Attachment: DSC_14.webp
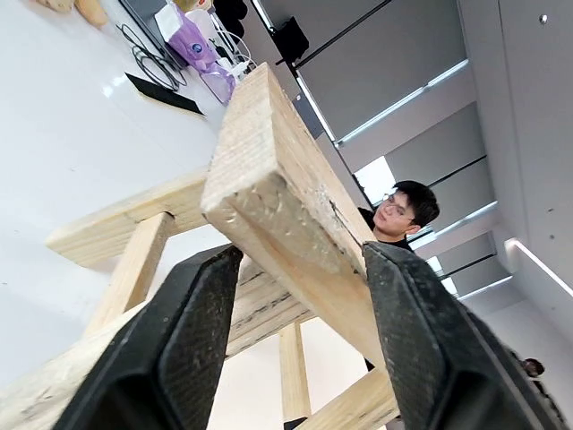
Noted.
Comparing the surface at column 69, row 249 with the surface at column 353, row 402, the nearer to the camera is the surface at column 353, row 402.
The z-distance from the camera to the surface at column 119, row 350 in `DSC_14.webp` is 2.2 inches.
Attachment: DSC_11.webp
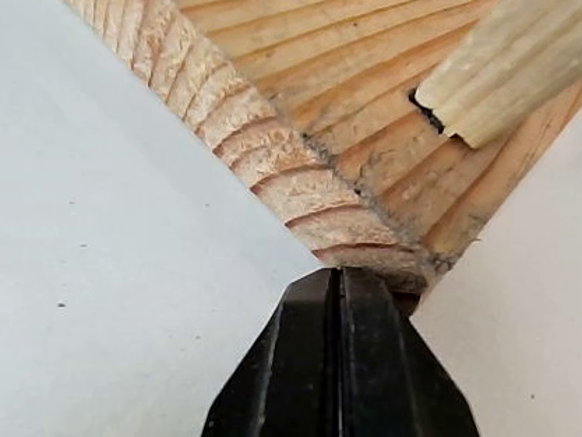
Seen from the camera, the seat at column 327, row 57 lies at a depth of 4.1 inches.
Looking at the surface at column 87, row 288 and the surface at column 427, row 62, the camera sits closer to the surface at column 87, row 288.
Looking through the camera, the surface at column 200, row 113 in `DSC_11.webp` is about 4.3 inches away.
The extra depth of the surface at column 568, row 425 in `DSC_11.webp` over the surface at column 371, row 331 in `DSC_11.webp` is 1.1 inches.
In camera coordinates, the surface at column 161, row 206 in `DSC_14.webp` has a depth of 7.0 inches.
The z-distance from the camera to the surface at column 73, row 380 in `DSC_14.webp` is 4.1 inches.
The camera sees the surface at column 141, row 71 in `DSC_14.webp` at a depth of 19.9 inches.
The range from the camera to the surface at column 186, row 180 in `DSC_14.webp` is 6.7 inches.
